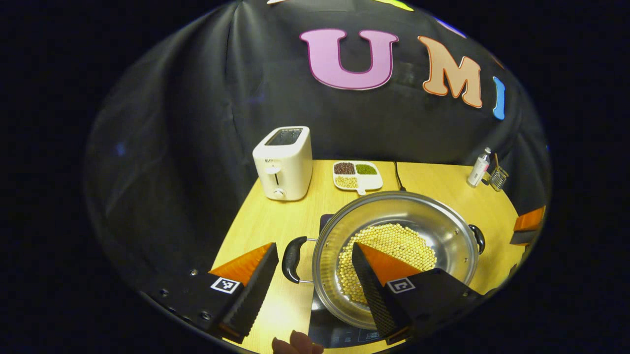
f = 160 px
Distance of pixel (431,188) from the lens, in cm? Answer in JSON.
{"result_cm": 45.3}
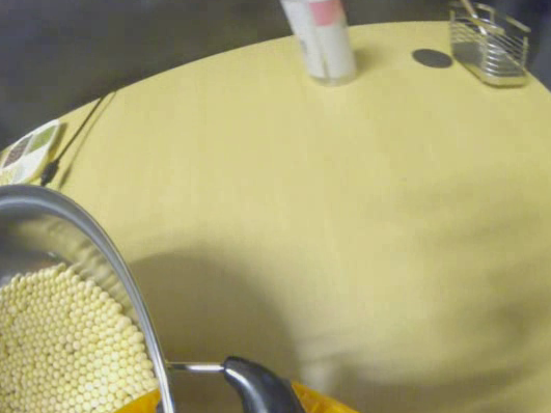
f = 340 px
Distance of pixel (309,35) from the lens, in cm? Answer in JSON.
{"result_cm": 32.7}
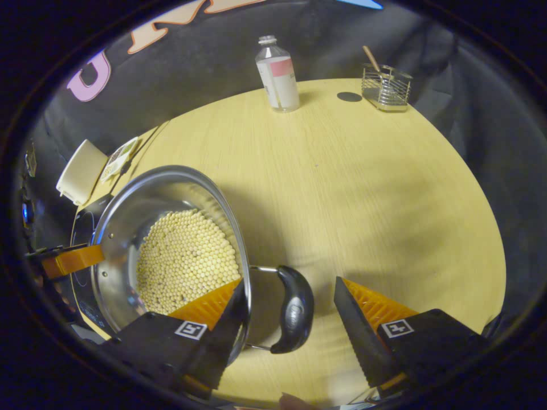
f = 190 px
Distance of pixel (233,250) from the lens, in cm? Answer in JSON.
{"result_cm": 20.1}
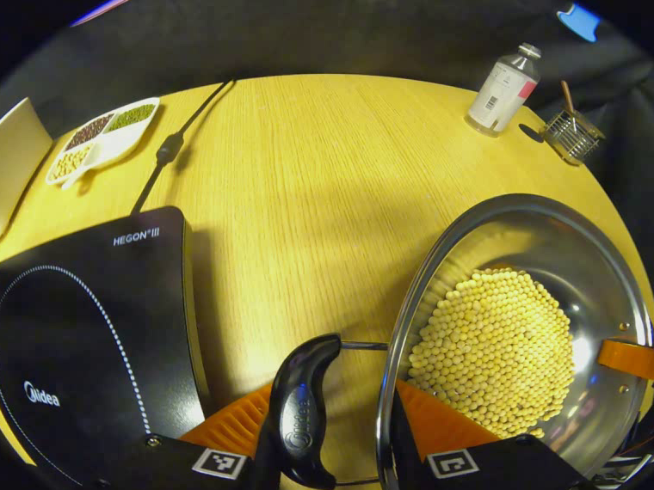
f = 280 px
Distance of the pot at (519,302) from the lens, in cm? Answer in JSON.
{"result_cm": 17.0}
